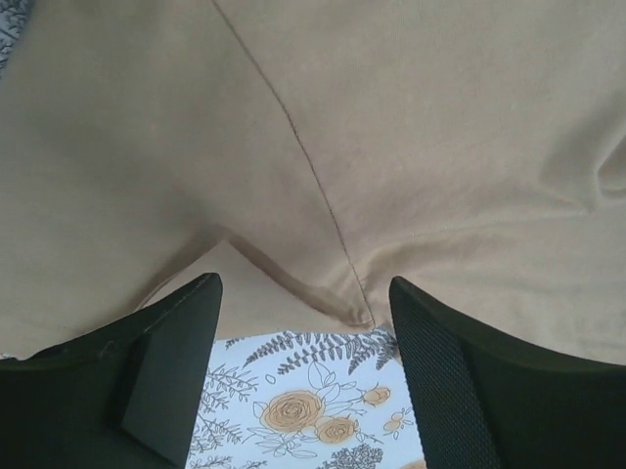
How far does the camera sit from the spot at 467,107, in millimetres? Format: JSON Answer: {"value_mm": 172}
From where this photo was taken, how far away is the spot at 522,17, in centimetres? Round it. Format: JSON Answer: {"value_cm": 16}
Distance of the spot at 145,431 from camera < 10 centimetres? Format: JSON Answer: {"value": true}
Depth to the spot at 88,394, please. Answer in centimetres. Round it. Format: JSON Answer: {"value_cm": 6}
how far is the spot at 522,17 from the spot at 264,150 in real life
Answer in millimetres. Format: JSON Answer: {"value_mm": 122}
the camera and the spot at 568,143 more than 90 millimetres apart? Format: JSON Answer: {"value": true}
